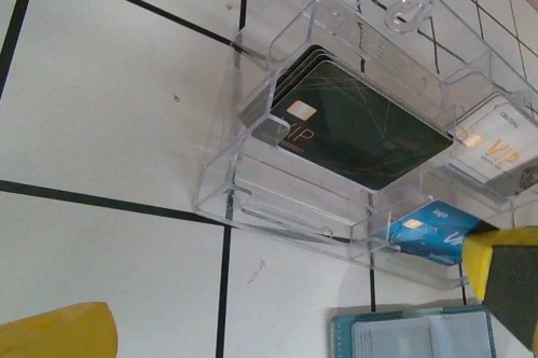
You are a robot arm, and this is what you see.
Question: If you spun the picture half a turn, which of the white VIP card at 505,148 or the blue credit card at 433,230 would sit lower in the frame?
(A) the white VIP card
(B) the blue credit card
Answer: A

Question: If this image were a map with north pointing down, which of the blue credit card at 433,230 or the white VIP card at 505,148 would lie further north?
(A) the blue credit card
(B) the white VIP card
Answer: A

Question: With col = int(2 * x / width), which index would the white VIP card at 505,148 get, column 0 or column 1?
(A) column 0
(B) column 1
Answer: B

